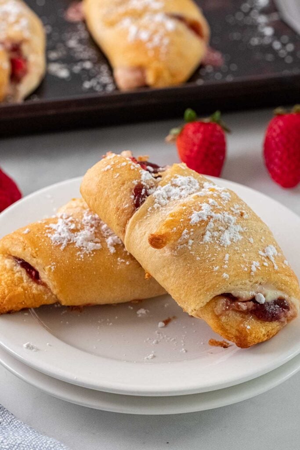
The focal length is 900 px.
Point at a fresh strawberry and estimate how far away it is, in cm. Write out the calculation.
Position in the image: (201, 143)
Edges: (188, 109), (214, 175)
Size in pixels = √((214 - 188)² + (175 - 109)²) = 71 px
True size ≈ 4.2 cm
Distance = focal length · true size / size in pixels = 900 · 4.2 / 71 = 53.2 cm
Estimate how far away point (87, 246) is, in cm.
40.5
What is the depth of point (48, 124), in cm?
57.7
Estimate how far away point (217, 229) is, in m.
0.379
